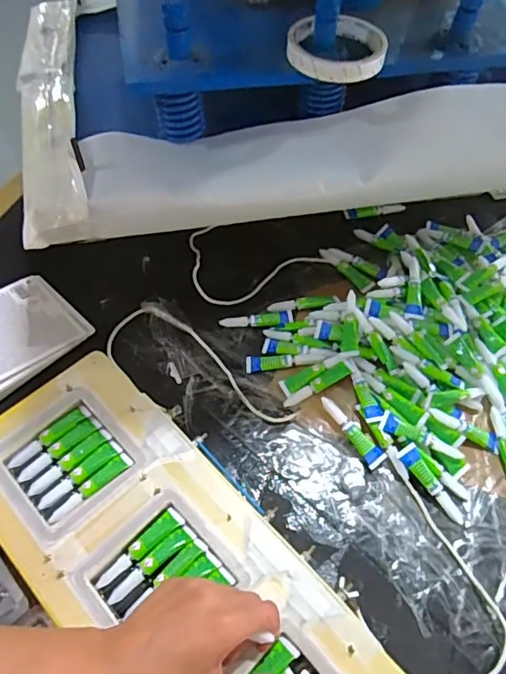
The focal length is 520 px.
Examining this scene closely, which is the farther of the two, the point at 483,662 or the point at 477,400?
the point at 477,400

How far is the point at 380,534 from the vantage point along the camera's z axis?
0.475m

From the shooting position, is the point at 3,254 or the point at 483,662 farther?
the point at 3,254

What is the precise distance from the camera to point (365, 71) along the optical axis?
457 millimetres

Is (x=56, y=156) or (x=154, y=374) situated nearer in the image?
(x=56, y=156)

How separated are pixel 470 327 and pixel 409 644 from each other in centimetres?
31.4

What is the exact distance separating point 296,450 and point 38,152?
38.9cm

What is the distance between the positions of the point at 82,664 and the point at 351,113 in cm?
50.6

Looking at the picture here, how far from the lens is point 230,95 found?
18.92 inches

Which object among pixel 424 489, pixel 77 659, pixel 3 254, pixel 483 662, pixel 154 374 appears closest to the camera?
pixel 77 659

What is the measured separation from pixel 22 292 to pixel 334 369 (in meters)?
0.365

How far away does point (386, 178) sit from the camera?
1.659 ft

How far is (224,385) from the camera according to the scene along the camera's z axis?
0.550 meters

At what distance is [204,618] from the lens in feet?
1.121

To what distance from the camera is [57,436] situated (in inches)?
18.82

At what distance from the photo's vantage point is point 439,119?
0.491 metres

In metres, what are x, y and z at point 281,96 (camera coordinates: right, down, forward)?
(0.027, -0.233, 0.503)

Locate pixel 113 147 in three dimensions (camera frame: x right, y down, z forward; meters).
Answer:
(-0.131, -0.178, 0.488)

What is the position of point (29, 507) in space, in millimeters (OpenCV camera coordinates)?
(-192, 146, 446)

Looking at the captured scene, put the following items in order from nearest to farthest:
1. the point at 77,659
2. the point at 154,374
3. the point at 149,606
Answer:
the point at 77,659
the point at 149,606
the point at 154,374

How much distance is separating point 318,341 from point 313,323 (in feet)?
0.077

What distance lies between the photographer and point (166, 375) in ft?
1.820

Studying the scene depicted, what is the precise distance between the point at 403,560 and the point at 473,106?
1.388 feet
